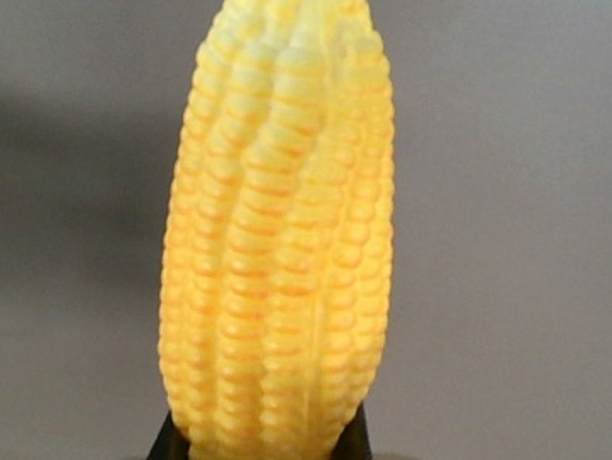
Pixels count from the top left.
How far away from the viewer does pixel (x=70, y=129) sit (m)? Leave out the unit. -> 0.389
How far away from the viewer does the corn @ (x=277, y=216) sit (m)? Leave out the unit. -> 0.113
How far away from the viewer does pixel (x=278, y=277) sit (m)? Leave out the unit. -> 0.116
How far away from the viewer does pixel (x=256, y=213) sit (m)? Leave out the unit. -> 0.113
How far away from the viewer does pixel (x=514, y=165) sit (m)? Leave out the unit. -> 0.355
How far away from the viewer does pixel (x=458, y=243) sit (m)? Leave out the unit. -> 0.383
